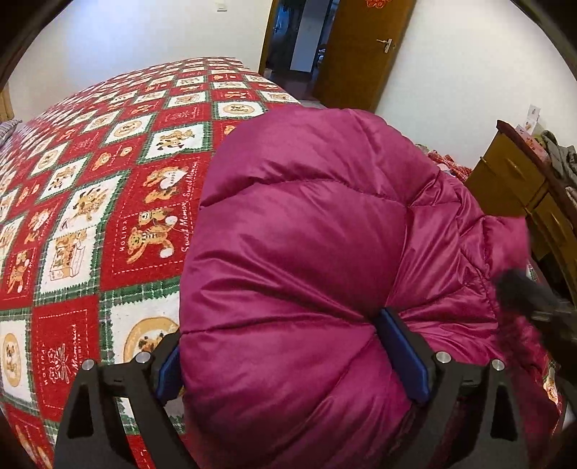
checking depth order, the surface at (353, 413) or the surface at (207, 247) nearer the camera? Tell me briefly. The closer one is the surface at (353, 413).
How far from the camera would you say the surface at (190, 336) is? Tell me briefly. Depth: 7.4 cm.
Compared to the surface at (400, 395), how much farther from the lens is the surface at (139, 126)? Tell me briefly. Depth difference is 17.7 cm.
Estimate depth: the surface at (333, 296). Tell me briefly. I'd say 8.8 cm.
How far off is the surface at (181, 367) from whoever took this picture? Tell me briefly. 7.2 cm.
The surface at (181, 367) to the surface at (333, 296), how far? Tell me briefly. I'd say 6.9 cm.
